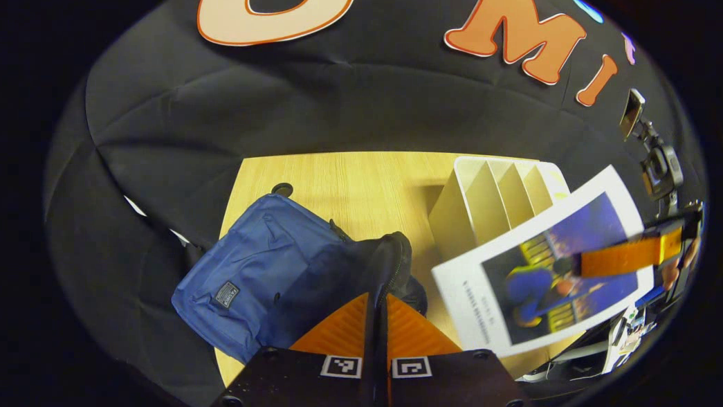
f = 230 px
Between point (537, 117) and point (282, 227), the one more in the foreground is point (282, 227).
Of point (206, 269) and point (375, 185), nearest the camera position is point (206, 269).
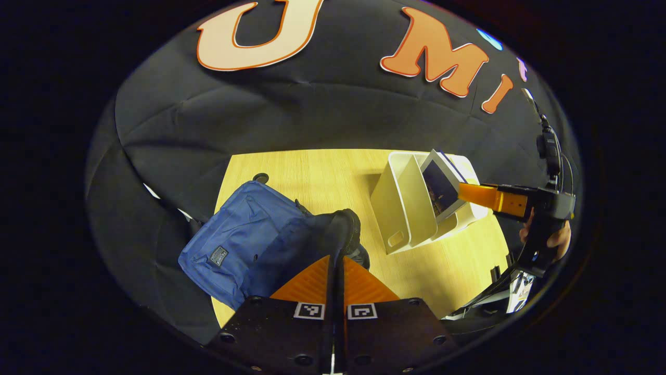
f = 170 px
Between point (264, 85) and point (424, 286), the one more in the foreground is point (264, 85).
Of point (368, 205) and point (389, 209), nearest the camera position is point (389, 209).
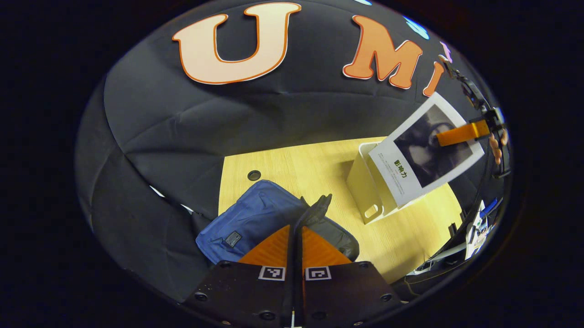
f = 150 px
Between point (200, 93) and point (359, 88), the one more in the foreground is point (200, 93).
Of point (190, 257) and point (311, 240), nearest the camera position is point (311, 240).
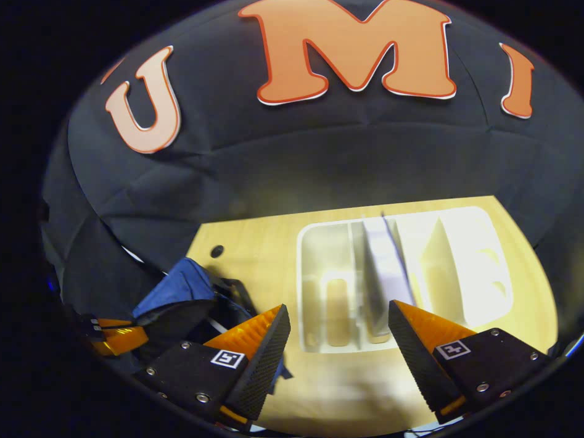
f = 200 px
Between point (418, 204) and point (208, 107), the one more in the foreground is point (208, 107).
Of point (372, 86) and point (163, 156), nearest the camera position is point (372, 86).
